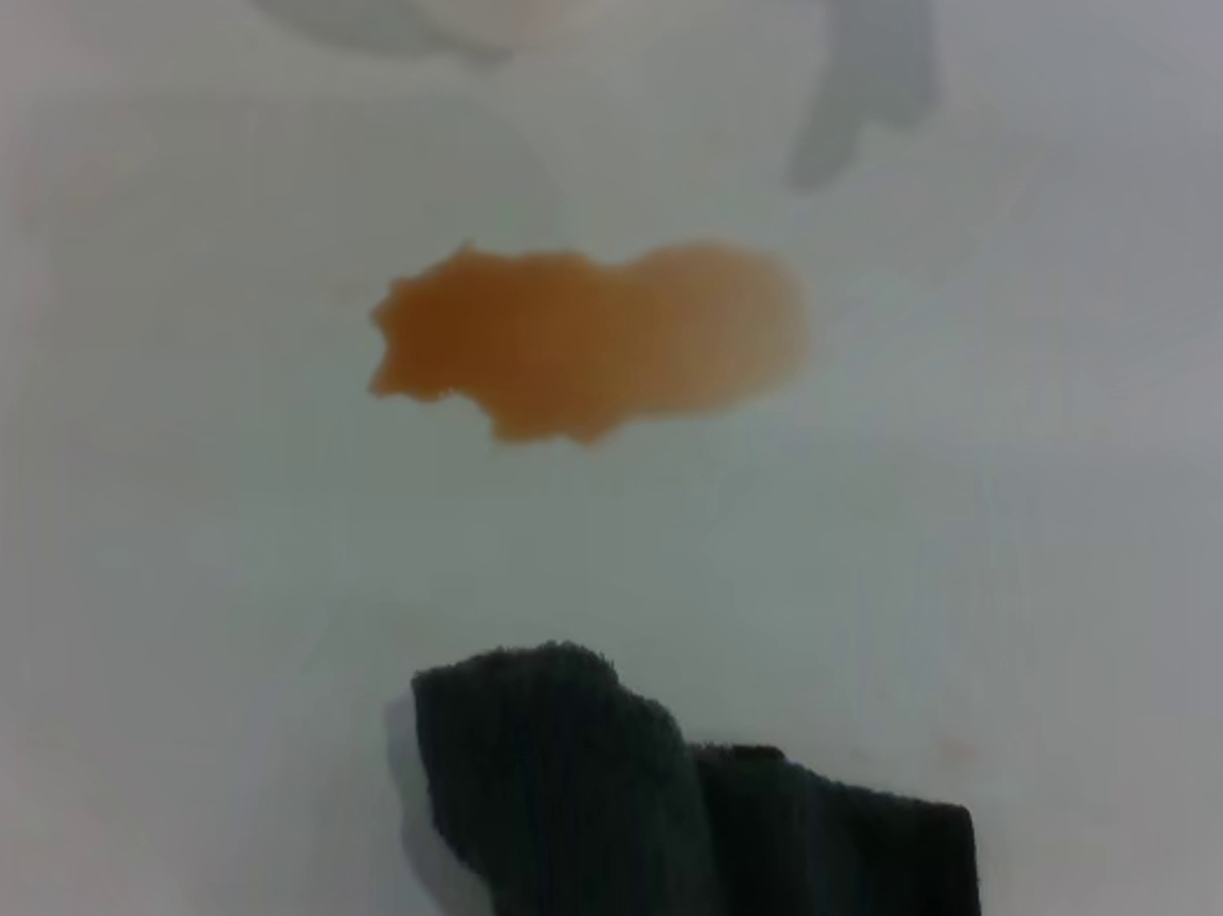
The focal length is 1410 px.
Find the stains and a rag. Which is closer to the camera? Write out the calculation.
Stains: pixel (584, 340), depth ≈ 26.4 cm
Rag: pixel (698, 905), depth ≈ 19.6 cm
Comparison: 19.6 < 26.4
Closer to the camera: rag
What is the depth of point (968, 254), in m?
0.276
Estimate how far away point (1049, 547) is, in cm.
25.0
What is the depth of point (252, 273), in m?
0.268
